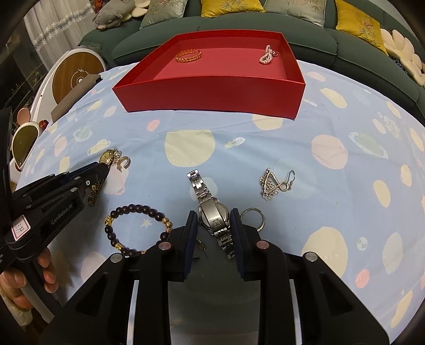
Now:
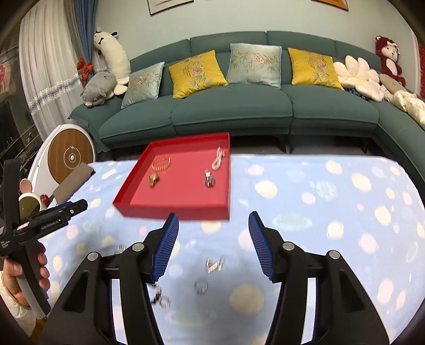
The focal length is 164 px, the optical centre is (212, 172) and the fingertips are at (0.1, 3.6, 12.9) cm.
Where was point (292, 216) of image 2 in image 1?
[368, 140]
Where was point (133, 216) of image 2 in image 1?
[142, 110]
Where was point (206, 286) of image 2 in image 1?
[260, 221]
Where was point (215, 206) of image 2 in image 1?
[284, 83]
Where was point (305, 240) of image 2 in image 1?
[384, 174]
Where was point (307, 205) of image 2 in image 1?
[380, 134]
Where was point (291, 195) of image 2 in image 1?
[362, 115]
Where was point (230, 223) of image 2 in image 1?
[297, 123]
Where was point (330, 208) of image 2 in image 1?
[399, 148]
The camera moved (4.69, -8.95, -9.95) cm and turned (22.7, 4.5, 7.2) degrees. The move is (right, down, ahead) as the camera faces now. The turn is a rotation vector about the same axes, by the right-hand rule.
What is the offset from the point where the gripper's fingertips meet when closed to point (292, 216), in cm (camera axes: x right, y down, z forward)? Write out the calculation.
In image 1: (368, 140)
Lens distortion: too large to triangulate
Depth ≈ 26.3 cm
Right of the camera ≈ 14.5 cm
Down from the camera ≈ 8.1 cm
Offset = (right, down, depth) − fingertips = (14.5, 8.1, 26.3) − (0.1, 3.6, 12.9) = (14.4, 4.5, 13.4) cm
Between the fingers? no
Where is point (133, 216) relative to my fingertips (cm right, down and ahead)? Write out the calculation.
In image 1: (142, 110)
Lens distortion: too large to triangulate
Depth ≈ 31.3 cm
Right of the camera ≈ -17.1 cm
Down from the camera ≈ 9.5 cm
Offset = (right, down, depth) − fingertips = (-17.1, 9.5, 31.3) − (0.1, 3.6, 12.9) = (-17.2, 5.9, 18.4) cm
Between the fingers? no
